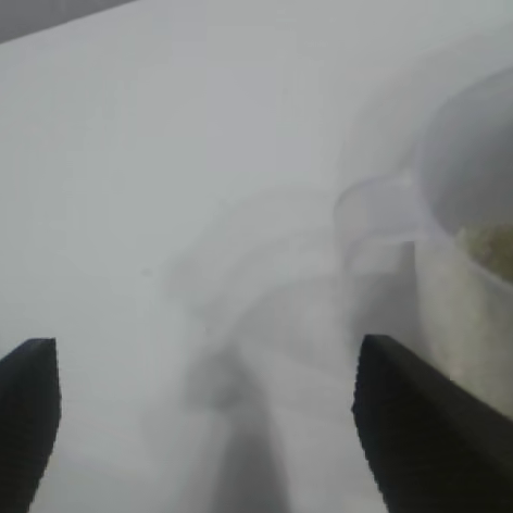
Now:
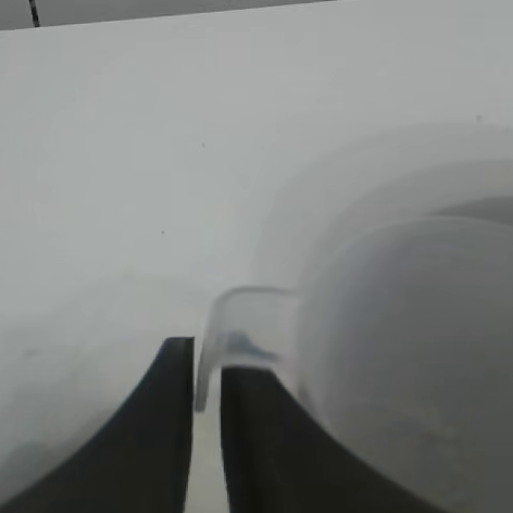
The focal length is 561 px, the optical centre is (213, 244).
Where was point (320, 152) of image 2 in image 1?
[399, 74]
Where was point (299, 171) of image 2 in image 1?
[378, 96]
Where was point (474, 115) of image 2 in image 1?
out of view
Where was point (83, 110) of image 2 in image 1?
[173, 77]
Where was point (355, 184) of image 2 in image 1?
[437, 99]
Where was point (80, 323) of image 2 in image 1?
[183, 260]
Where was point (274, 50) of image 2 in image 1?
out of view
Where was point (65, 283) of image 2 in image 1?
[168, 228]
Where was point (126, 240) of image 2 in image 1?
[217, 186]
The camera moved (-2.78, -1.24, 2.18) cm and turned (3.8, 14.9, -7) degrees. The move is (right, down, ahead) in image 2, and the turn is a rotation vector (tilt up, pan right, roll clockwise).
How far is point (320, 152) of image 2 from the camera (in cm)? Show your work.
In image 1: (399, 74)
Lens distortion: small
Without the rotation = (399, 74) rotated by (-3.8, -14.9, 7) degrees = (261, 135)
Shift in x = 261 - 320 = -59 px
Pixels from centre = 261 - 213 = 48 px
Depth = (focal length * move right - pixels from centre * move ahead) / shift = (561 * (-2.78) - 48 * 2.18) / (-59) = (-1559.58 - 104.64) / (-59) = -1664.22 / (-59) = 28.2 cm
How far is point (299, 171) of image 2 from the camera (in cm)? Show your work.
In image 1: (378, 96)
Lens distortion: small
Without the rotation = (378, 96) rotated by (-3.8, -14.9, 7) degrees = (240, 152)
Shift in x = 240 - 299 = -59 px
Pixels from centre = 240 - 213 = 27 px
Depth = (focal length * move right - pixels from centre * move ahead) / shift = (561 * (-2.78) - 27 * 2.18) / (-59) = (-1559.58 - 58.86) / (-59) = -1618.44 / (-59) = 27.4 cm
